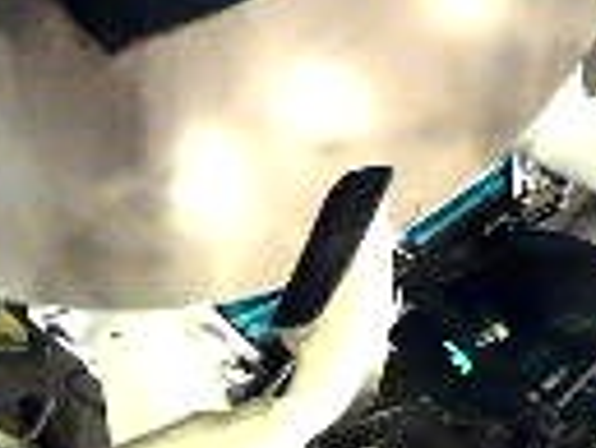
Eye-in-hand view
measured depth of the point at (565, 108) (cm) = 28
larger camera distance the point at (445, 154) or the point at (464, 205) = point at (464, 205)
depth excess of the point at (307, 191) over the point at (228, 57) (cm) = 6
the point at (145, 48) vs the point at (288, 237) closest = point at (145, 48)
